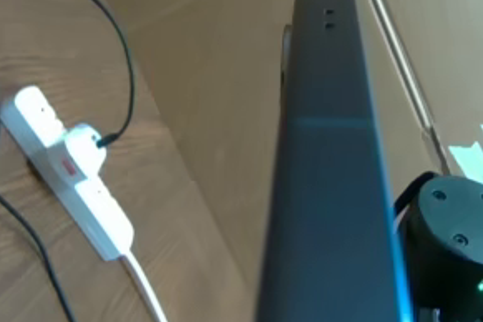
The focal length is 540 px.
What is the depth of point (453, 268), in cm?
23.4
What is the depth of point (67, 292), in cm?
51.6
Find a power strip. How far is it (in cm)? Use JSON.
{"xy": [60, 150], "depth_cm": 53.2}
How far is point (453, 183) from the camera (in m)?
0.267
